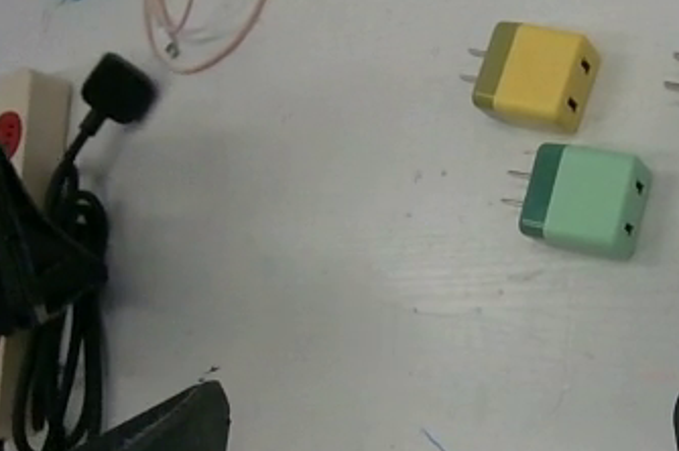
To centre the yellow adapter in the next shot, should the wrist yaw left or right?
Right
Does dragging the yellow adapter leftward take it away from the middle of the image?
No
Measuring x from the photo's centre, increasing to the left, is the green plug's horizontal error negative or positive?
Negative
